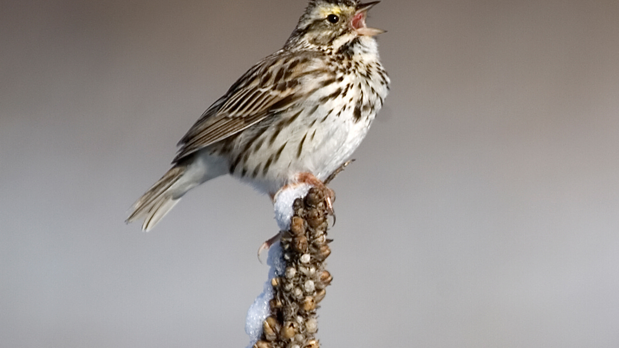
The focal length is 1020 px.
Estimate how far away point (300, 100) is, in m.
0.380
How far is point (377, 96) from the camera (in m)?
0.388
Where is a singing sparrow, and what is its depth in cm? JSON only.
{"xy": [286, 111], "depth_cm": 38.2}
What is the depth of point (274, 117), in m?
0.385
